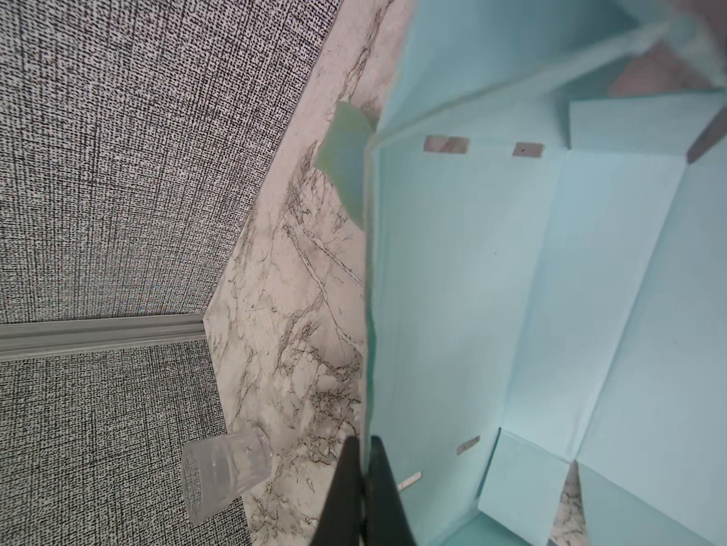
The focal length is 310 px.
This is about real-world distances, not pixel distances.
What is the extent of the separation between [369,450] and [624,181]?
0.147 meters

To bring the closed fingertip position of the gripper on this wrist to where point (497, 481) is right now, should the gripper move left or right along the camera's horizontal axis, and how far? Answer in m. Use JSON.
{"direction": "right", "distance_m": 0.079}

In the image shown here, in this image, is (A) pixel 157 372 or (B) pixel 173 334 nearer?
(A) pixel 157 372

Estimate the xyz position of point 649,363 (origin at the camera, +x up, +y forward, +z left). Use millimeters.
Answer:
(-38, 138, -128)

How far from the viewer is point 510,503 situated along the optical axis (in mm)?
172

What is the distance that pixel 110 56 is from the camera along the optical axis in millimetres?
302

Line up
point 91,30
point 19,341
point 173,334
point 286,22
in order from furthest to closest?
point 173,334 > point 19,341 > point 286,22 > point 91,30

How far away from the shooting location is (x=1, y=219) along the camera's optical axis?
358mm

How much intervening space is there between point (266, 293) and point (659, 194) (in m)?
0.385

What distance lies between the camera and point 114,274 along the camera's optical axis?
486 mm

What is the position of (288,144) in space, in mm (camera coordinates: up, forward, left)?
(147, 380, 93)

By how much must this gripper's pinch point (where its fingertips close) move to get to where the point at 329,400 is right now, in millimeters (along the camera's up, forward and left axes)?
(-70, 221, 33)

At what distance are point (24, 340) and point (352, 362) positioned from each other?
54.1cm

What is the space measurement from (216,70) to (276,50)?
0.072 metres

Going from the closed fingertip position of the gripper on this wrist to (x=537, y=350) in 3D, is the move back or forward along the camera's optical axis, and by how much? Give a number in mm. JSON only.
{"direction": "forward", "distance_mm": 74}

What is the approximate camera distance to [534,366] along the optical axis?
0.168 m

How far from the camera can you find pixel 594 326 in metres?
0.148

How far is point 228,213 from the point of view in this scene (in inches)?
19.21

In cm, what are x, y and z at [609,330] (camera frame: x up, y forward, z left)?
(-2.5, 14.5, -11.6)

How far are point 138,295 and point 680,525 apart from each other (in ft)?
2.234

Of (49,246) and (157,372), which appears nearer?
(49,246)

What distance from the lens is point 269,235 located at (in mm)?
409

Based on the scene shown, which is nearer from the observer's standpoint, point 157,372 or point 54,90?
point 54,90

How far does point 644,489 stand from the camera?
0.139 m

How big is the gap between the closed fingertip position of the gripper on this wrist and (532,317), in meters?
0.123

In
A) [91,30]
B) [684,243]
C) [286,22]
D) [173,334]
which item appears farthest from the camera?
[173,334]
